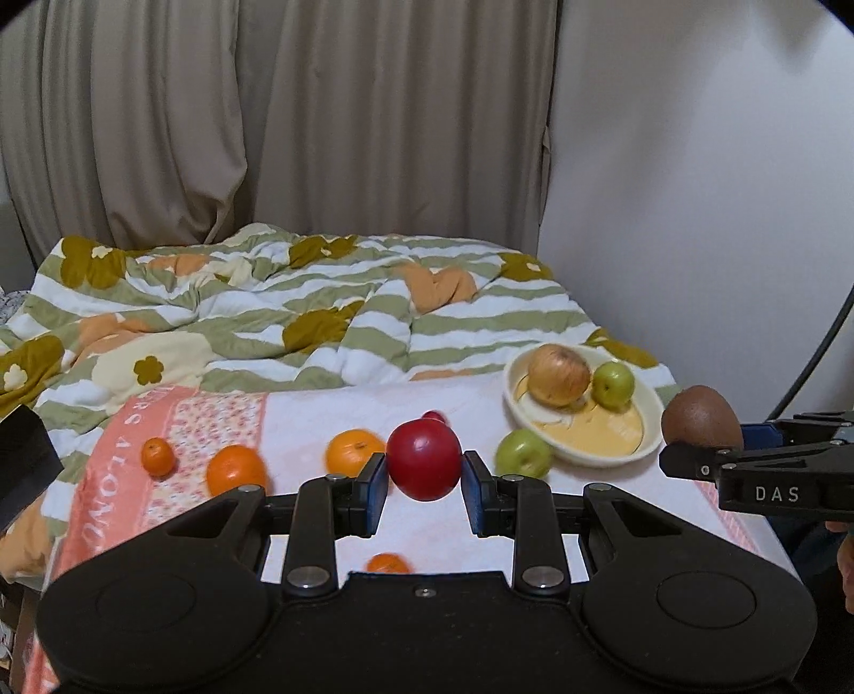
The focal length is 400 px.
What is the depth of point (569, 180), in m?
1.209
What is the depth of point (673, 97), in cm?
68.4
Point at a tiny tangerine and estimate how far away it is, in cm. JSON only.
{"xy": [158, 456], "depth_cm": 30.9}
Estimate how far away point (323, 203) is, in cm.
137.4
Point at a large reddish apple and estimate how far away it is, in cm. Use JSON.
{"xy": [422, 451], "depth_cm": 14.2}
